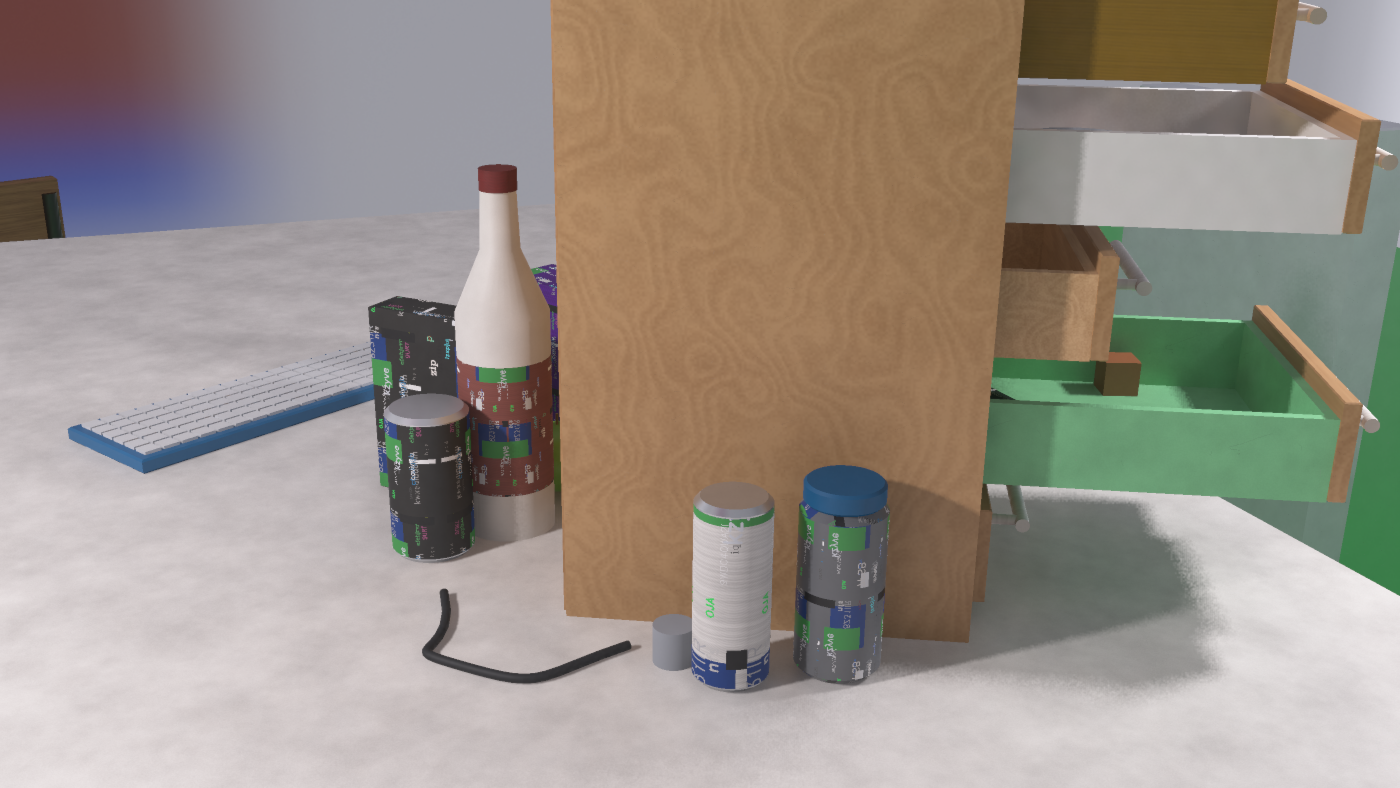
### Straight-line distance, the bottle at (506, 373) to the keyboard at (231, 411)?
I'd say 16.6 inches.

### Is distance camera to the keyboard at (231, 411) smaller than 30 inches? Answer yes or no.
no

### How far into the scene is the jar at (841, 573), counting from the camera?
Around 36.3 inches.

